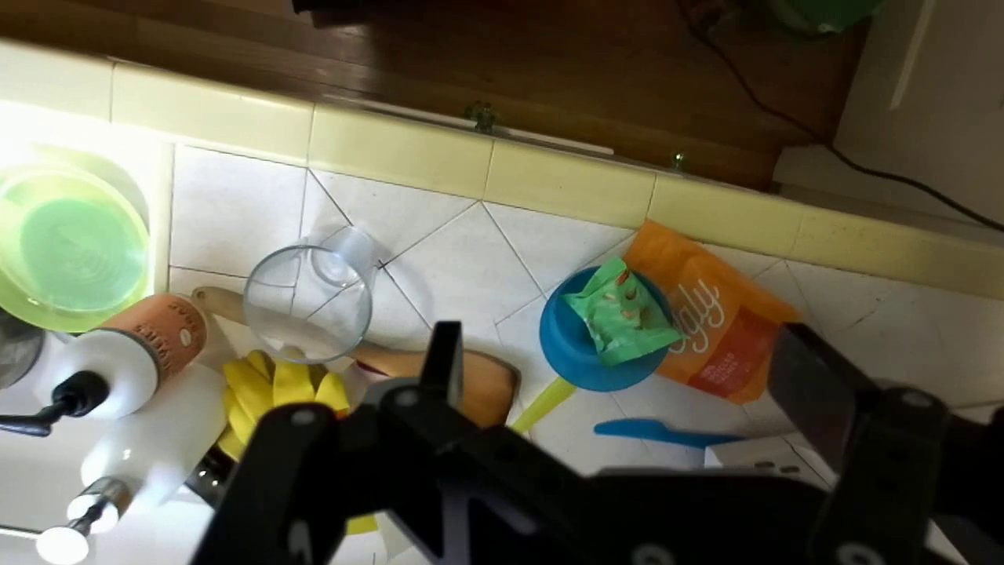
(1) Please say whether the green snack packet is too wide for gripper fingers that open to 10 centimeters. (yes/no)
Solution: no
(2) In the camera's frame, what displacement brings the wooden spoon at x=489, y=373 to where the green snack packet at x=615, y=304 is? Give left/right, up/down and forward/back. (in cm)
Solution: right by 11.2, up by 6.9, back by 5.2
(3) Can you tell me if the blue bowl at x=566, y=340 is right or left of the orange pouch in this shot?
Solution: left
